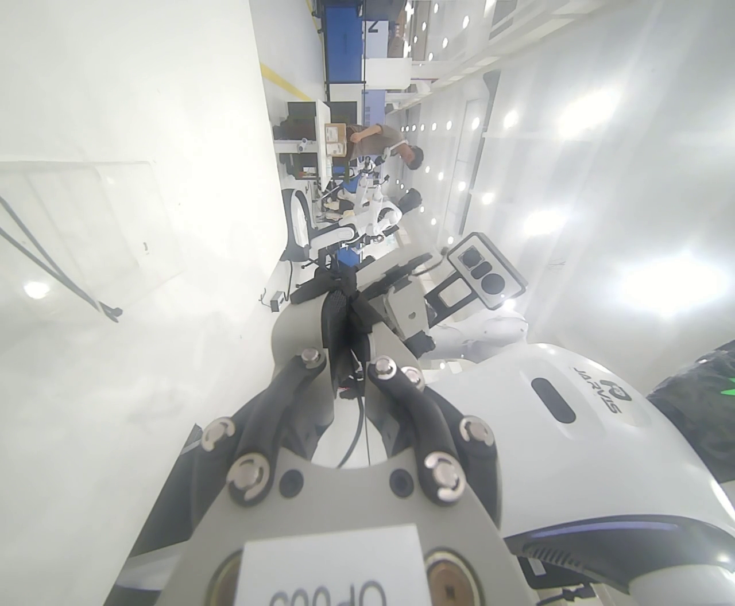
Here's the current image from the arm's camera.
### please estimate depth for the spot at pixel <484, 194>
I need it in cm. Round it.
564

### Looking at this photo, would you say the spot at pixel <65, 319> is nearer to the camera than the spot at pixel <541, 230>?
yep

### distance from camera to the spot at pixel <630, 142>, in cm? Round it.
330

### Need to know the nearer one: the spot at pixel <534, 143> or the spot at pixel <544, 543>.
spot at pixel <544, 543>

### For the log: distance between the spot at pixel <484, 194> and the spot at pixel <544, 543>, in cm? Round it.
651

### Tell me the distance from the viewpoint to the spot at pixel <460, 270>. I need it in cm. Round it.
23

